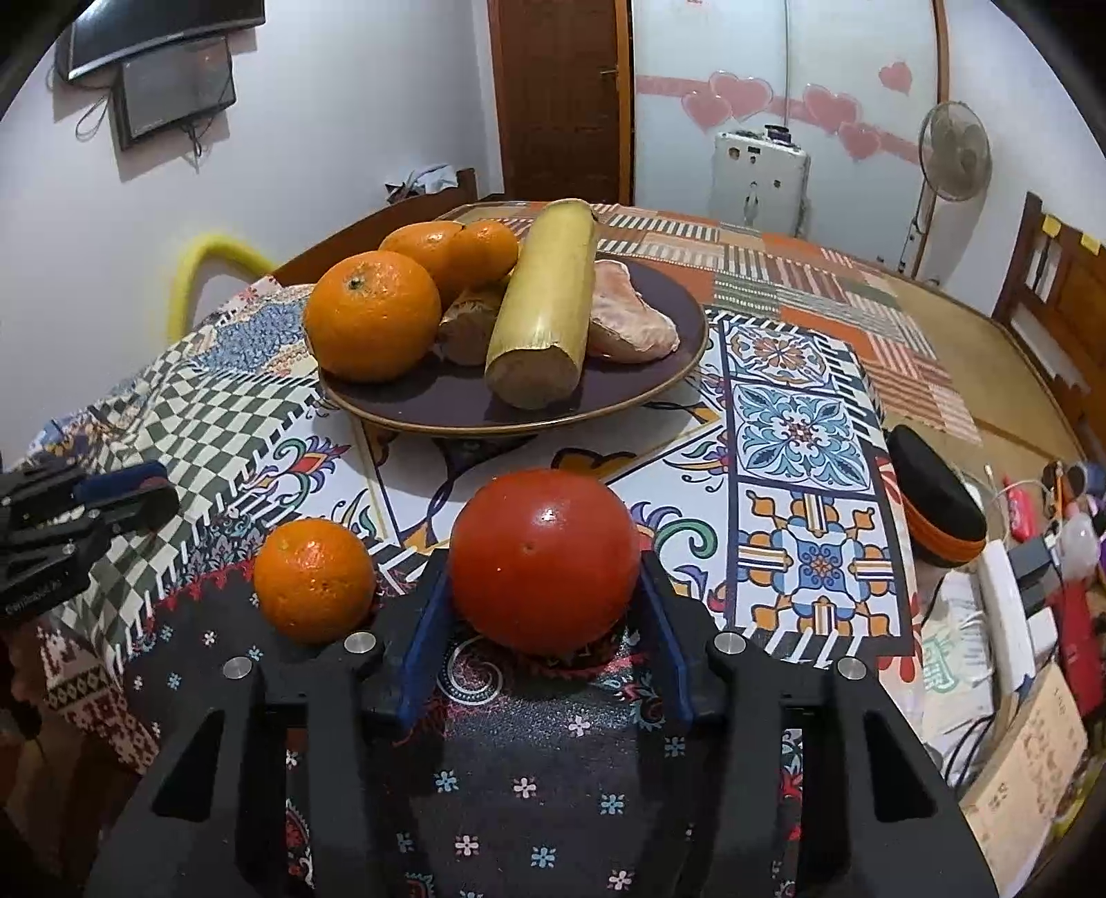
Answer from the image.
**Locate a brown plate and estimate the distance from the camera (mm).**
(663, 376), 157 millimeters

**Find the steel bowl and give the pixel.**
I can't tell, because I don't see any steel bowl.

**The big red tomato — how wide is it in reality?**
I'd estimate 46 millimeters.

**what depth is the small orange at (315, 580) at**
Depth: 97 millimeters.

